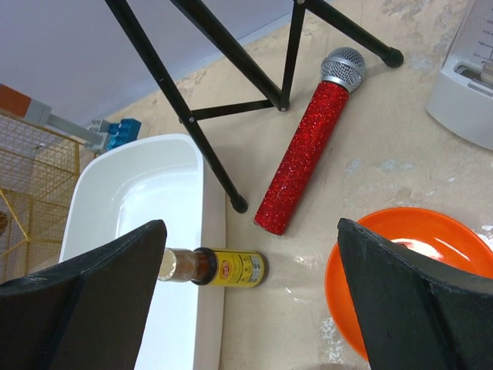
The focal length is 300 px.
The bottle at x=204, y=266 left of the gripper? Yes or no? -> yes
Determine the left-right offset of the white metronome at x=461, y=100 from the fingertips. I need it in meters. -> right by 0.180m
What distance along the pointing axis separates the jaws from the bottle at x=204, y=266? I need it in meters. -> 0.041m
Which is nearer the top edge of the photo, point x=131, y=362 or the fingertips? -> the fingertips
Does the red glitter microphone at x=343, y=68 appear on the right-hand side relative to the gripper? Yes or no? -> yes
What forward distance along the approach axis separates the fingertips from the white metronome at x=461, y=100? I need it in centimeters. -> 14.1cm
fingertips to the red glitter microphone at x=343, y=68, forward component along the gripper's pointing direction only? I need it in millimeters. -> 233mm
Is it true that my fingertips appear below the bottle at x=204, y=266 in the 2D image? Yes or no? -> no
